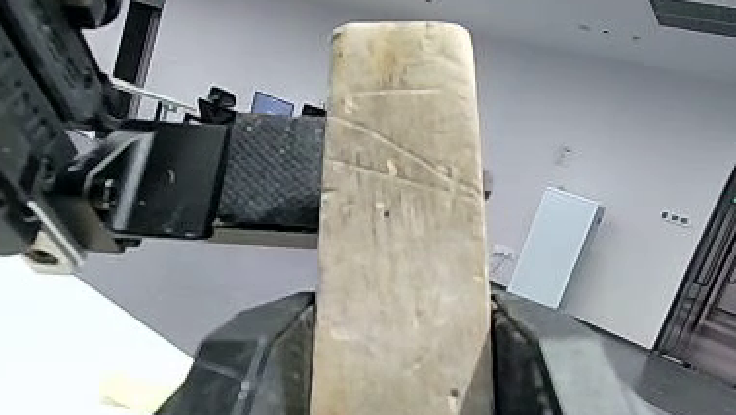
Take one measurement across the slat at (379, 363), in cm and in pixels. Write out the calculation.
Real size ≈ 2.8 cm
Edge pixels: (312, 363), (491, 363)
Size in the image = 491 - 312 = 179 px
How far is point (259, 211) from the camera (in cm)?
12.7
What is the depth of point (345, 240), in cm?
10.0
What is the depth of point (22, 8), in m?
0.11
